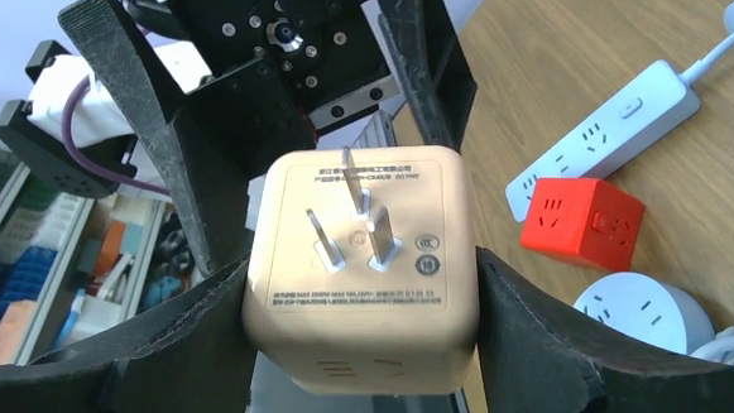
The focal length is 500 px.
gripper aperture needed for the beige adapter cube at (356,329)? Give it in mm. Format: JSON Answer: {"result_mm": 53}
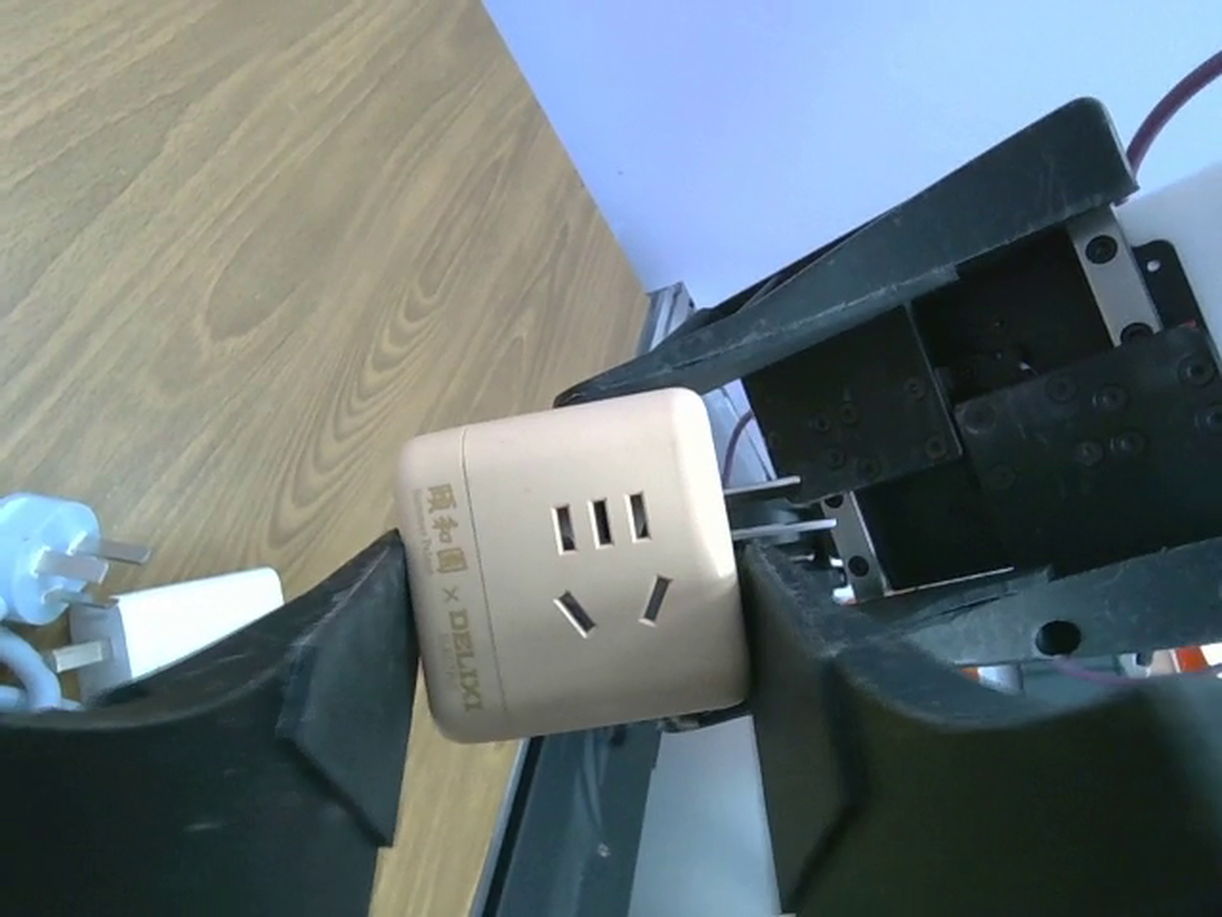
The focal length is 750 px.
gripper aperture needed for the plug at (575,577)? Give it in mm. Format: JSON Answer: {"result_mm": 56}
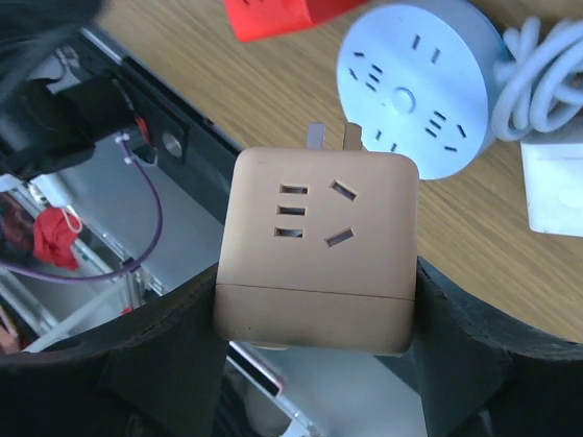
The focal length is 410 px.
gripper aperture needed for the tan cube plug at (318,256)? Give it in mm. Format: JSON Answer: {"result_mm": 56}
